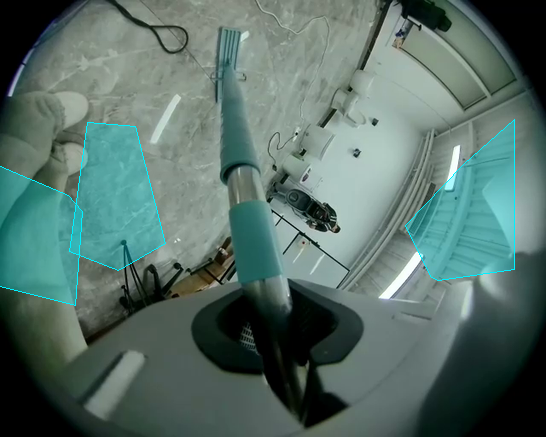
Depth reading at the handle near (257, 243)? roughly 0.09 meters
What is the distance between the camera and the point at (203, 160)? roughly 0.66 meters
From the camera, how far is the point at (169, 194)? roughly 0.59 meters
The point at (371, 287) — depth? roughly 2.05 meters
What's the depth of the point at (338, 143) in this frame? roughly 2.47 meters
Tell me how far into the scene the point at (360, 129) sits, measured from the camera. roughly 2.31 meters
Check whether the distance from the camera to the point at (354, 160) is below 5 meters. yes
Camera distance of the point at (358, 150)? roughly 2.37 meters
